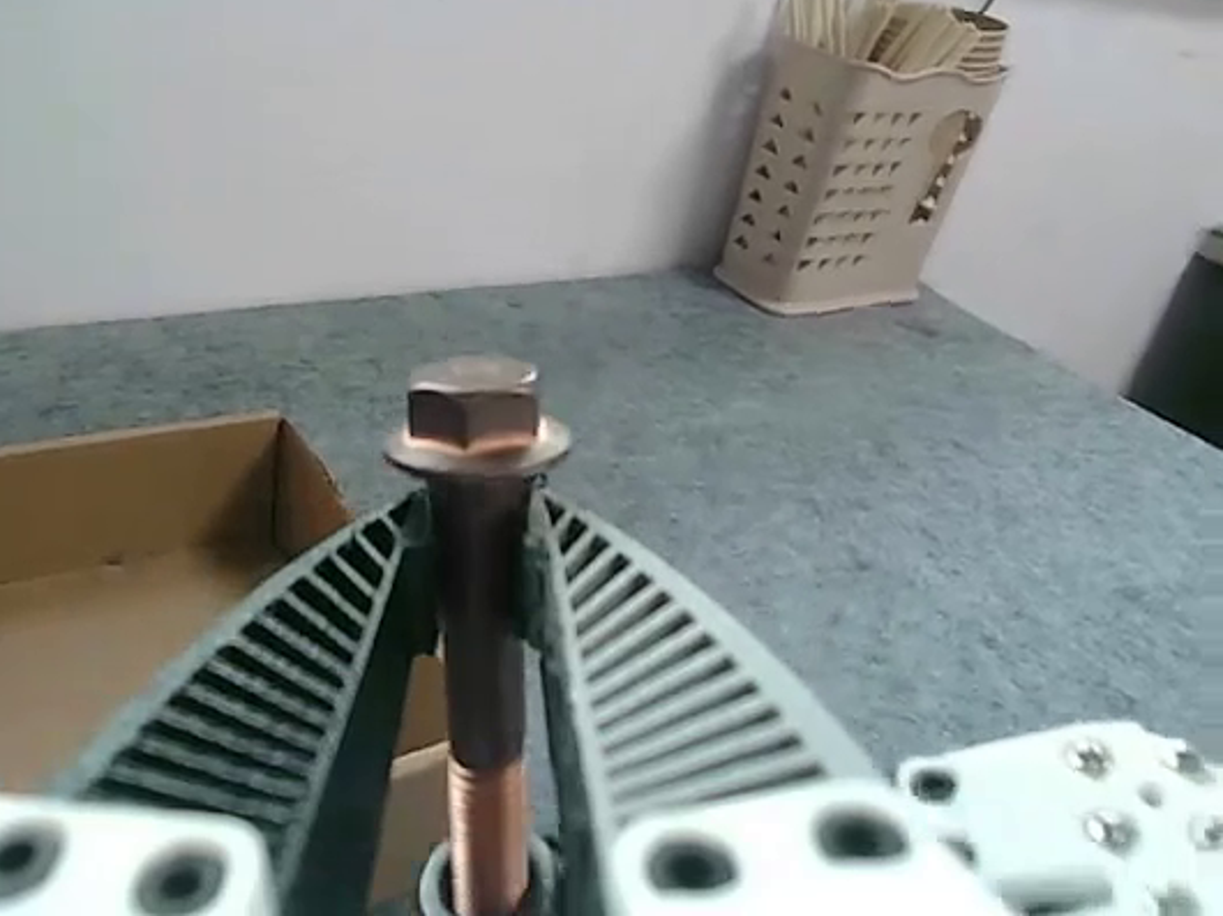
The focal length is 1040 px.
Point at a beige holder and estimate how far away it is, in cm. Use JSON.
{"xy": [861, 153], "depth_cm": 61.9}
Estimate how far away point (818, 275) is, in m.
0.66
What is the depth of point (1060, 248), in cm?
92.0
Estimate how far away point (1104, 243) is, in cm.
95.8
